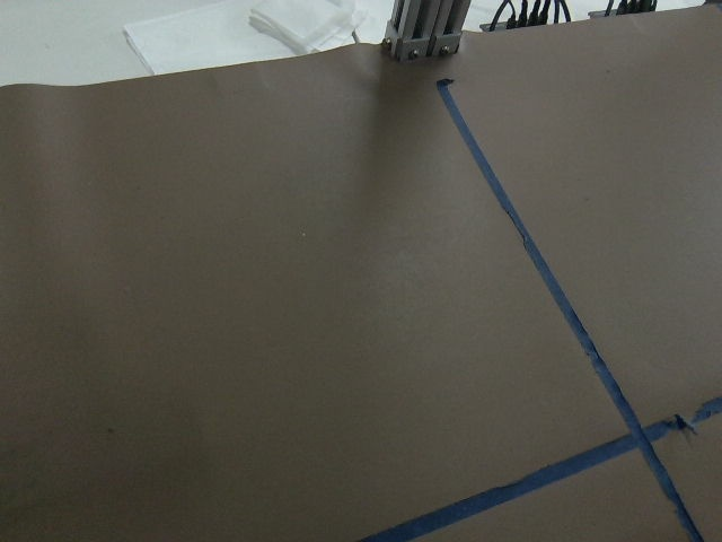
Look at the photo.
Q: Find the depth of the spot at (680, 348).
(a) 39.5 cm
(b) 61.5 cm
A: a
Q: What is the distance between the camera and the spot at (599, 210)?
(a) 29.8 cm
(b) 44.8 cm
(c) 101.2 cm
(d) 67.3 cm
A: b
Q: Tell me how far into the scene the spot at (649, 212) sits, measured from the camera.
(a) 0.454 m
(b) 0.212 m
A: a
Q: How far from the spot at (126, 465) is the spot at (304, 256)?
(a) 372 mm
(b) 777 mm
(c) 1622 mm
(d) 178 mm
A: d
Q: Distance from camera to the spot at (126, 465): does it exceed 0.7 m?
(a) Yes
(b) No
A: b
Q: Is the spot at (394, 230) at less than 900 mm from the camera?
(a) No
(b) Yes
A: b
